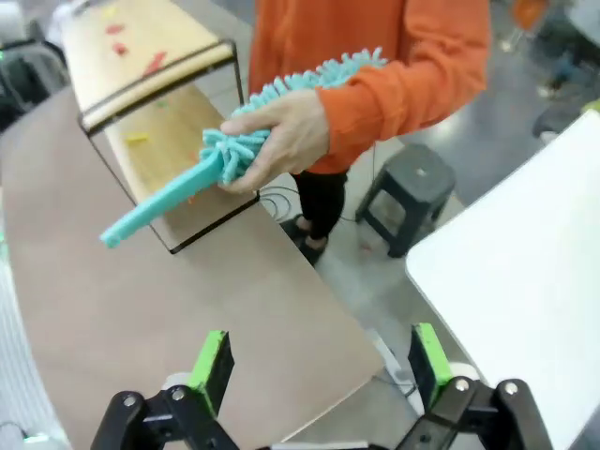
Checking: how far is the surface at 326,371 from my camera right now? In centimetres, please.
53.3
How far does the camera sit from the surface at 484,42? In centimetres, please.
39.8
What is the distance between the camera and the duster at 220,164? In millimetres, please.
364
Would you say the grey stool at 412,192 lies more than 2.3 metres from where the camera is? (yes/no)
no
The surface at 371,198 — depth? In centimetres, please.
142.9
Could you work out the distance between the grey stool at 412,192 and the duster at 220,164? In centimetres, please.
99.2
